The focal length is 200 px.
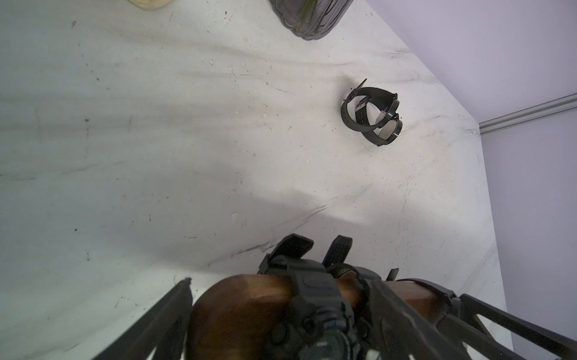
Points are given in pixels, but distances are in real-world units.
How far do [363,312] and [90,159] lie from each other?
0.198 m

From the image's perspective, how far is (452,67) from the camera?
0.508 metres

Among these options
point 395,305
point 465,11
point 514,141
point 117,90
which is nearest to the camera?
point 395,305

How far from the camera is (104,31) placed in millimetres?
154

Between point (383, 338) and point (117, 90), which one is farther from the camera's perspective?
point (117, 90)

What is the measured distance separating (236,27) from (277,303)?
0.811ft

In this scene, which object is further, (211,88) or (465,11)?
(465,11)

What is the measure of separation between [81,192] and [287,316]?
0.149m

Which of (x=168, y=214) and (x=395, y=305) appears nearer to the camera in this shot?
(x=395, y=305)

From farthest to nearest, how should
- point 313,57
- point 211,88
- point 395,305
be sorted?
1. point 313,57
2. point 211,88
3. point 395,305

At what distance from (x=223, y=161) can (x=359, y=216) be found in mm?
192

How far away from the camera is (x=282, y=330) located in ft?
0.283

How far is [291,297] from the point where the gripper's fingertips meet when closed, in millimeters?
4

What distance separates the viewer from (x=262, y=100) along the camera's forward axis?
0.727 ft

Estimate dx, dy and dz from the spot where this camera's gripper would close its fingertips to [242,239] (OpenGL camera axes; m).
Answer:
(-0.037, -0.002, -0.089)

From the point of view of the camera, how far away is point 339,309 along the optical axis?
9.6 cm

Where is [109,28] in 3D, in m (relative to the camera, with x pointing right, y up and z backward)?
(-0.135, 0.108, -0.156)

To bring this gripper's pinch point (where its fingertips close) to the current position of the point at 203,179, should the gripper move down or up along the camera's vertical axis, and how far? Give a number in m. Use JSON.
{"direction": "up", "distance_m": 0.049}

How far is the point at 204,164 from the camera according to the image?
177 mm

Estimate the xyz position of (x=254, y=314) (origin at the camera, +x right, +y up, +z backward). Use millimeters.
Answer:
(-12, -54, -86)

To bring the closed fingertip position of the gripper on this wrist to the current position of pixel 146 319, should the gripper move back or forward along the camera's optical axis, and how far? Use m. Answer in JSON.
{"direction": "back", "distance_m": 0.028}

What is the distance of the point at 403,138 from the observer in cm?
37.6

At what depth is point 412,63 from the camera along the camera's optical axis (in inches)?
17.98

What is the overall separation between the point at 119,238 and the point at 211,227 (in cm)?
6.1

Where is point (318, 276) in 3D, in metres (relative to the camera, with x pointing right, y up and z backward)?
(0.018, -0.049, -0.107)

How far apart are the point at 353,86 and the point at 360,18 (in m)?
0.146

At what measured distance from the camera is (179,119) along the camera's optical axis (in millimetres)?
173
